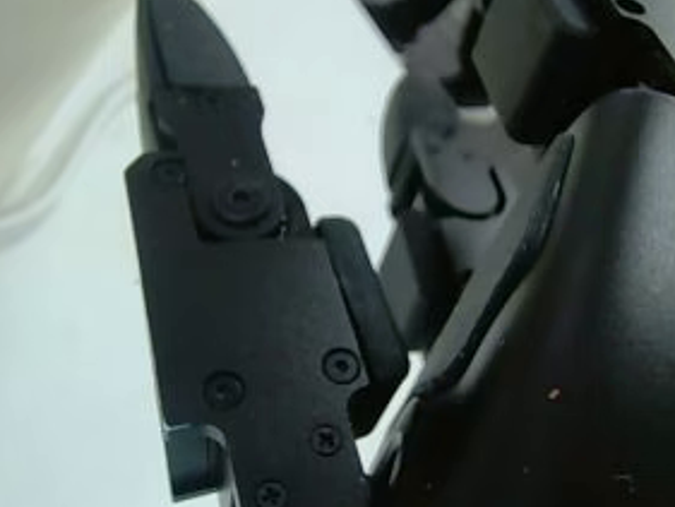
What's the range from the camera to the spot at (6,135)? A rough figure will do.
0.19 m
please estimate depth for the spot at (313,147)
A rough figure will do.
0.43 m
Which is nearer to us in this shot, the spot at (99,289) or the spot at (371,78)?
The spot at (99,289)
When you look at this picture and think about how far things are from the camera, which would you say is nearer, the spot at (56,188) or the spot at (44,109)?
The spot at (44,109)
What's the distance from my viewpoint to the spot at (30,219)? A rough figure will do.
0.28 m
